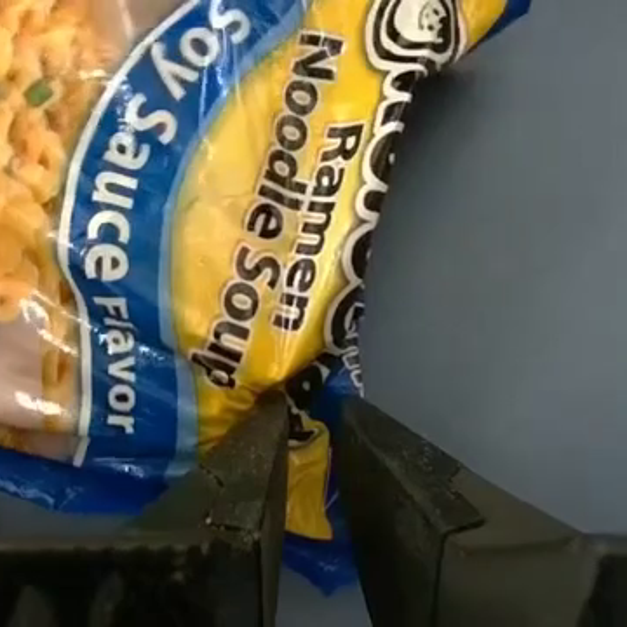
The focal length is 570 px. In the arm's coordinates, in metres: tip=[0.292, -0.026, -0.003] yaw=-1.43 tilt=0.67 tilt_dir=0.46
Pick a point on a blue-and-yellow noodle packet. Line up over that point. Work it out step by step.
Blue-and-yellow noodle packet: at (93, 220)
Spot straight below the gripper: (311, 417)
Offset right in the image ~ -0.032 m
Offset up in the image ~ 0.031 m
Image right, in the arm's axes = (cos(yaw), sin(yaw)) = (cos(-1.43), sin(-1.43)) = (0.140, -0.990)
Image up, in the arm's axes = (-sin(yaw), cos(yaw)) = (0.990, 0.140)
Move = offset right * image right + offset up * image up = -0.032 * (0.140, -0.990) + 0.031 * (0.990, 0.140) = (0.026, 0.036) m
Goal = tip + move = (0.292, -0.026) + (0.026, 0.036) = (0.318, 0.010) m
Distance to move = sqrt(0.026**2 + 0.036**2) = 0.044 m
Lined up already (within 0.02 m)? 0.044 >= 0.02, so no
